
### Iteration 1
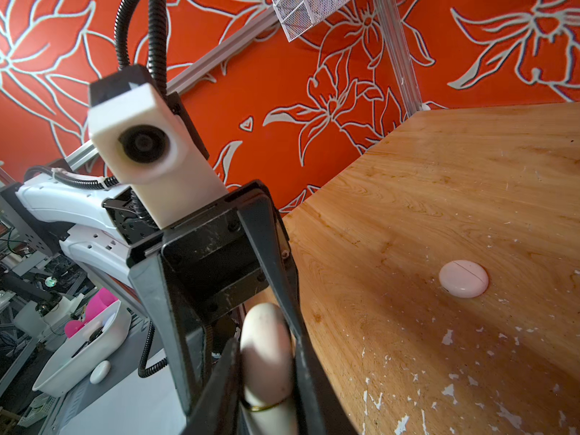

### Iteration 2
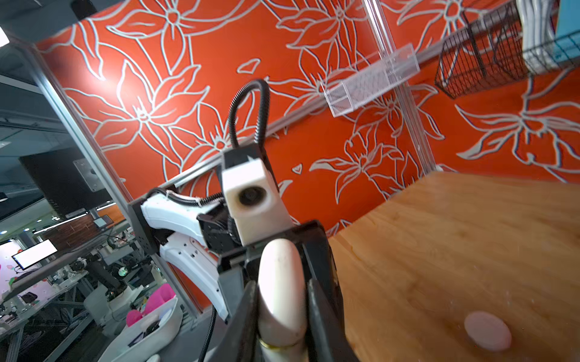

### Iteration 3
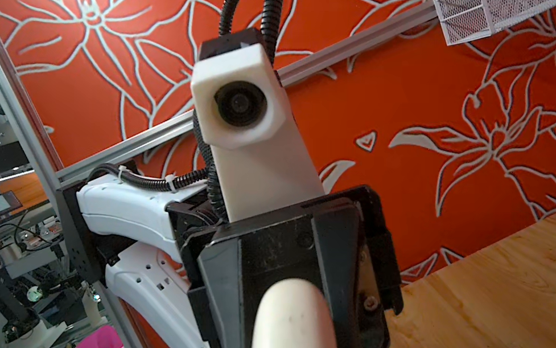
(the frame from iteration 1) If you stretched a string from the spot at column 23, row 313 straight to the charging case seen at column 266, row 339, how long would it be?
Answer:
1561 millimetres
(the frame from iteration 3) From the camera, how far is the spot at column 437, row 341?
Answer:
553 millimetres
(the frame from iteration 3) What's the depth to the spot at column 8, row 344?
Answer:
1160 millimetres
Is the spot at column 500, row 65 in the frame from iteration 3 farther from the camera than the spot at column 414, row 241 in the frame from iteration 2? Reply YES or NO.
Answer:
YES
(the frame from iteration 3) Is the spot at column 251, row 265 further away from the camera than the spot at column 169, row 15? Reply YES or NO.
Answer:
NO
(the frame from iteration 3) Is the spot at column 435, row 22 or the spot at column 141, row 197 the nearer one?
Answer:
The spot at column 141, row 197
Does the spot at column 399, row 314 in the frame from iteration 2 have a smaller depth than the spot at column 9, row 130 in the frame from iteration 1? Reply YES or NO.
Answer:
YES
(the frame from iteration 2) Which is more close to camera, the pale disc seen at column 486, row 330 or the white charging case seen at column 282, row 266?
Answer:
The white charging case
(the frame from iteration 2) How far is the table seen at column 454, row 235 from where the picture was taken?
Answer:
491 millimetres
